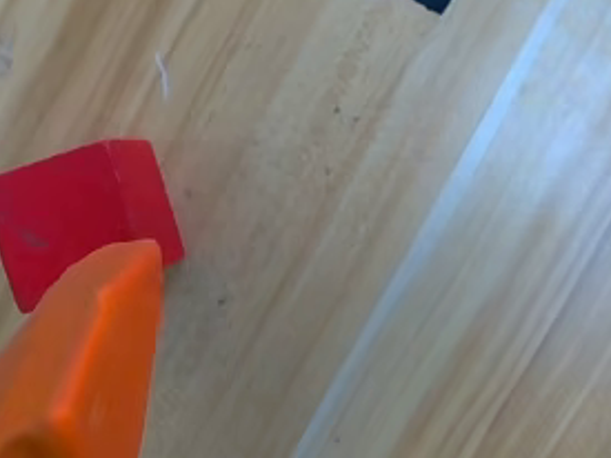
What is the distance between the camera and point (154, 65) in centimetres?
28.3

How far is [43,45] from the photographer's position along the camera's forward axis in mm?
287

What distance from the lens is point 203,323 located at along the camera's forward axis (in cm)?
28.9

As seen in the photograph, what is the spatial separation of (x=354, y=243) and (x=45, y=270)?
0.305ft

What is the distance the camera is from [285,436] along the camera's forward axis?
0.288 meters

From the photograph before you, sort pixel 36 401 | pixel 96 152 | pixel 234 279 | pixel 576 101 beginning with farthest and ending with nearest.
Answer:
1. pixel 234 279
2. pixel 576 101
3. pixel 96 152
4. pixel 36 401

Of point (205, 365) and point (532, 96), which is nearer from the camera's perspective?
point (532, 96)

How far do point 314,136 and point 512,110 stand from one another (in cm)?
6.3

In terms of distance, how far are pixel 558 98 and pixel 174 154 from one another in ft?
0.403

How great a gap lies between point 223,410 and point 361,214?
7.9 centimetres

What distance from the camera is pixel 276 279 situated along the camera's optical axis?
284 mm

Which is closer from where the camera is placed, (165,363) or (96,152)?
(96,152)

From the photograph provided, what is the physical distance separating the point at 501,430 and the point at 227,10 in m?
0.160

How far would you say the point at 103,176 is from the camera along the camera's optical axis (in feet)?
0.805

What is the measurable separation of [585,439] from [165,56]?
0.182 meters

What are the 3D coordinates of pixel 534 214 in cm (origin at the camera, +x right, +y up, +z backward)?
(7.2, 0.5, -27.1)

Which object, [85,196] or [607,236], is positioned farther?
[607,236]

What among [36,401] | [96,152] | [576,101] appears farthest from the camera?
[576,101]

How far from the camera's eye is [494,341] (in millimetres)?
276

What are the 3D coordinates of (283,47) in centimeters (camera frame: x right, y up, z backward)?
(-0.7, 5.7, -27.6)

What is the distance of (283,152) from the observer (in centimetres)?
28.0

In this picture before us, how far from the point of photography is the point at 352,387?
0.284 m

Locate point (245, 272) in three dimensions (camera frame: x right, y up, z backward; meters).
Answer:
(-0.019, -0.014, -0.285)
